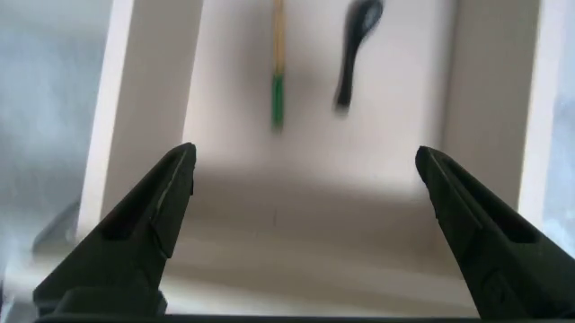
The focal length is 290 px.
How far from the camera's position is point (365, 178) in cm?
37.4

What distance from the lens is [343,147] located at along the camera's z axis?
0.380 metres

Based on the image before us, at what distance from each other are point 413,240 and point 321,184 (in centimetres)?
13.3

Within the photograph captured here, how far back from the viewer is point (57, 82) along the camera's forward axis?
822 mm

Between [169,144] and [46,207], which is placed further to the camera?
[46,207]

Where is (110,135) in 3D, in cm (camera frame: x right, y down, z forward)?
(-14.3, -2.0, 23.8)

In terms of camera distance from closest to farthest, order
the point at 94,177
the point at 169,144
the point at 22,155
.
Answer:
the point at 94,177 < the point at 169,144 < the point at 22,155

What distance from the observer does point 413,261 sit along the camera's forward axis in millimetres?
310

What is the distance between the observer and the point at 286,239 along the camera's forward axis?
0.359 metres

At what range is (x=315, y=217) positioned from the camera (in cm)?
37.2

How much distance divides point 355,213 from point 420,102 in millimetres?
168

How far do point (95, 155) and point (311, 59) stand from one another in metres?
0.276

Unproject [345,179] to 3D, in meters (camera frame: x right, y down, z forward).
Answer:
(0.075, 0.025, 0.375)

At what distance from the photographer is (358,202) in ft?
1.218

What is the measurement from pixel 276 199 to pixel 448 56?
0.937 ft

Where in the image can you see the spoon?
(352, 54)

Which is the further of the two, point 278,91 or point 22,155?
point 22,155

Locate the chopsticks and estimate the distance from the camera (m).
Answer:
[278, 67], 0.391 m

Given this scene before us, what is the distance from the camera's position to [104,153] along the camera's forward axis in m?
0.237
